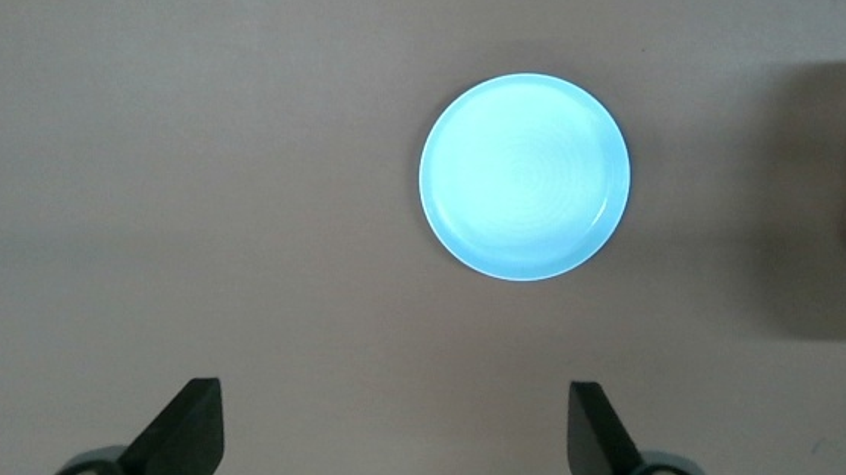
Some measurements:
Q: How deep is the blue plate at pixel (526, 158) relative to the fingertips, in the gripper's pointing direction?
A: approx. 37.0 cm
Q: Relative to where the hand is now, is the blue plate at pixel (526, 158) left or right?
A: right
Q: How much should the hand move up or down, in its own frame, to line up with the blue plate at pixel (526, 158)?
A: up 6.0 cm
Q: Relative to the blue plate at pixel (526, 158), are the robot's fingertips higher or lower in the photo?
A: lower
